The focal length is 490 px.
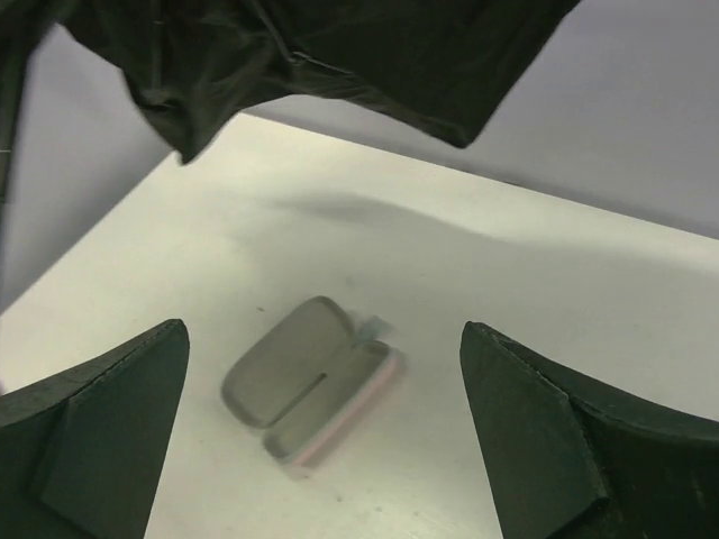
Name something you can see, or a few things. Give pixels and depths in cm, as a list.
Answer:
- case (316, 376): 60.5 cm

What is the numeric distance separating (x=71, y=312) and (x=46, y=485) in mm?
769

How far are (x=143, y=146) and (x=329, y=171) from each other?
1.301 feet

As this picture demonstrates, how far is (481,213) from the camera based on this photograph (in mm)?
726

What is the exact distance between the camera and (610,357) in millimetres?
570

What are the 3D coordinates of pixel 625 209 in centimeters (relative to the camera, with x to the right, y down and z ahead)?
(36.8, -8.4, 69.3)

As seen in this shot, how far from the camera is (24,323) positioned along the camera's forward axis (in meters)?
0.73

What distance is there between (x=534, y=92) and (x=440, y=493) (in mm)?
491

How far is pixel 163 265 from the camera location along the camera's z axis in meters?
0.76

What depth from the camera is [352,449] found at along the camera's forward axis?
1.794 feet

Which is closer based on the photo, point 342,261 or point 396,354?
point 396,354

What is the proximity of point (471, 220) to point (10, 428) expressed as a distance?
2.283ft

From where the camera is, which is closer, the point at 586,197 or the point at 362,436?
the point at 362,436

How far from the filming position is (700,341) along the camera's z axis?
0.57 m

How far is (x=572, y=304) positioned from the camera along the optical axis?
617mm

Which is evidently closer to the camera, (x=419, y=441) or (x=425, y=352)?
(x=419, y=441)

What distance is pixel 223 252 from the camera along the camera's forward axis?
0.76m

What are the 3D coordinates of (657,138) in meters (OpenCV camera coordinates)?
(0.353, -0.155, 0.592)
